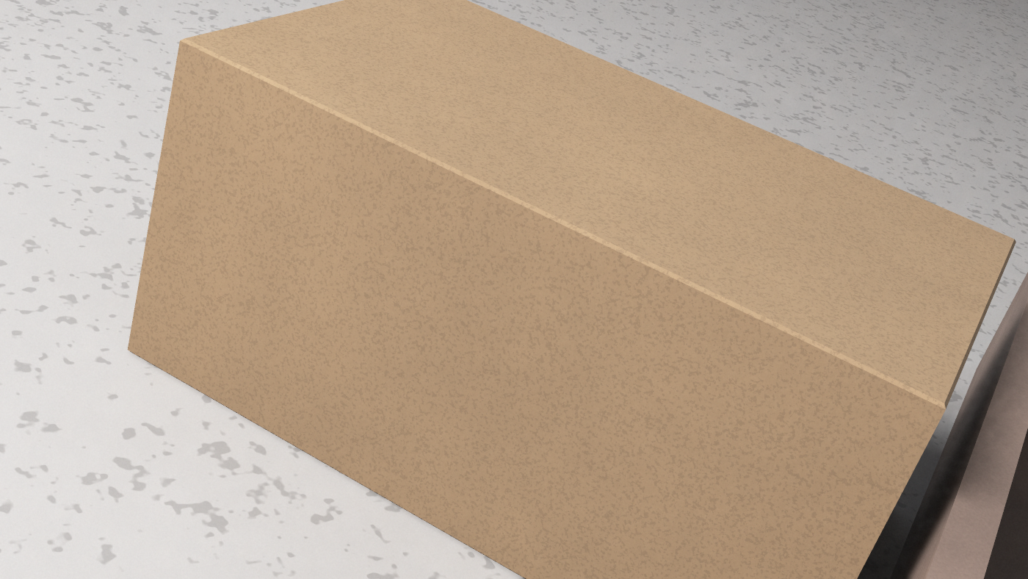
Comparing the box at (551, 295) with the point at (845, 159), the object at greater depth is the point at (845, 159).
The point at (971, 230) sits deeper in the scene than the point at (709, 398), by 76 mm.
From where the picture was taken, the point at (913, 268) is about 343 mm away.
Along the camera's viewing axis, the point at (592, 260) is 307 mm out.
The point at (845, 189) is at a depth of 381 mm.
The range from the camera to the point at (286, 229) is 344 mm.
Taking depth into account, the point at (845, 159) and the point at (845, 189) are 356 mm apart.
